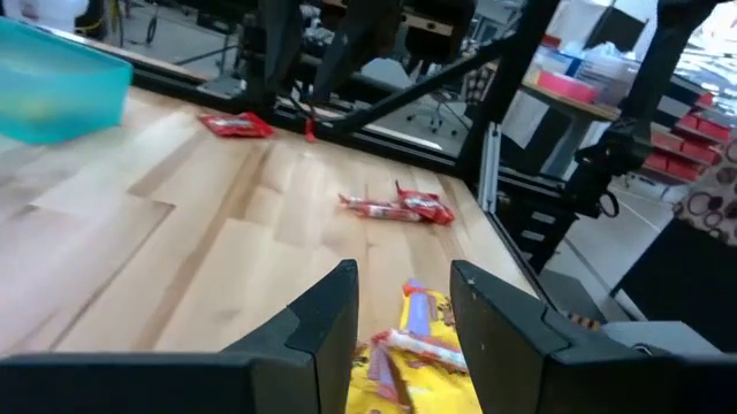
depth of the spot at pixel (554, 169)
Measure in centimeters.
217 centimeters
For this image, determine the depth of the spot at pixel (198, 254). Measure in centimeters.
28 centimeters
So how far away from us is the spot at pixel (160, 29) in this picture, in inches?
165 inches
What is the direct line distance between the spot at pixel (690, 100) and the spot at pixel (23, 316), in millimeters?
2386 millimeters
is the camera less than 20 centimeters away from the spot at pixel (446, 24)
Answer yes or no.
no
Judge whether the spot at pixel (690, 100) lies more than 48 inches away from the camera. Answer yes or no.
yes
